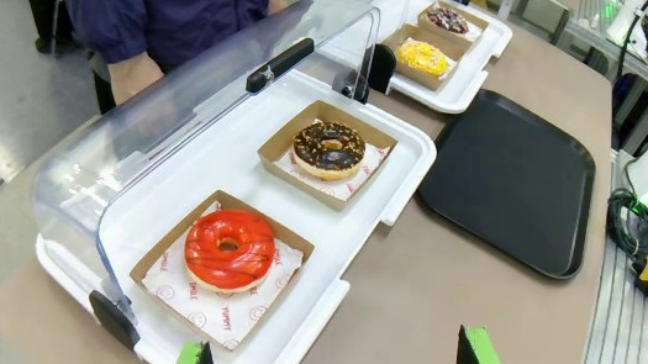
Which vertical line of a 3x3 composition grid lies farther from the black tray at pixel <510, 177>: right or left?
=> Left.
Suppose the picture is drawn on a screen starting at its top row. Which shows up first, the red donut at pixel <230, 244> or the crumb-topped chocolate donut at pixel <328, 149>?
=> The crumb-topped chocolate donut.
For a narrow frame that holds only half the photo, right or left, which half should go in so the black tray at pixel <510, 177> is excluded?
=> Left.
